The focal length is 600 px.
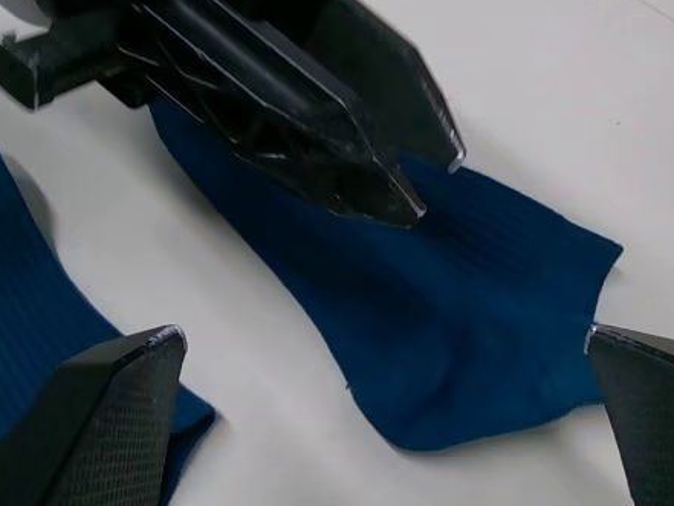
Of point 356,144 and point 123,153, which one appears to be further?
point 123,153

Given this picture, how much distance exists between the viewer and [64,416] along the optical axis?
0.07m

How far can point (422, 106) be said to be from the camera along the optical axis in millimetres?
149

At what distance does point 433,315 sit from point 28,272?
0.13 meters

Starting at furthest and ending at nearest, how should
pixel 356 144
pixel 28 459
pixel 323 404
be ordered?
1. pixel 323 404
2. pixel 356 144
3. pixel 28 459

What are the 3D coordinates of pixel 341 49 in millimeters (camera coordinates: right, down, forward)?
(1, -52, 157)

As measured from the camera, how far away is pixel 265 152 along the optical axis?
0.15 metres

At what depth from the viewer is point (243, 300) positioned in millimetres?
203

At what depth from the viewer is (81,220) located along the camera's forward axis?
0.739 feet

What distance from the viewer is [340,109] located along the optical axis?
127 mm

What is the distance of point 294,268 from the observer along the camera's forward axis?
199 millimetres

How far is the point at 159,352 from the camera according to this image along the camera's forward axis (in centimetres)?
9.1

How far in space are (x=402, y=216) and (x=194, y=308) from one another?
0.310 feet

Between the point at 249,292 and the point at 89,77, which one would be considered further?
the point at 249,292

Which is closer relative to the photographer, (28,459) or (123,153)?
(28,459)

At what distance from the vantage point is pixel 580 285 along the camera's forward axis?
200 millimetres

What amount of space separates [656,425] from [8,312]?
0.17 m

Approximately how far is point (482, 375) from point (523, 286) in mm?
38

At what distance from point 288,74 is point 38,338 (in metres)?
0.11

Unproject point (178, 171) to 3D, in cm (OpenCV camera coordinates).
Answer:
(-6.2, -3.1, 23.5)

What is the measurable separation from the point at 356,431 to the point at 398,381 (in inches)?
0.79

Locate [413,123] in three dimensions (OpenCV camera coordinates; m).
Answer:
(0.019, -0.032, 0.152)

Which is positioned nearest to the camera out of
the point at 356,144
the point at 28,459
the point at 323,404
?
the point at 28,459
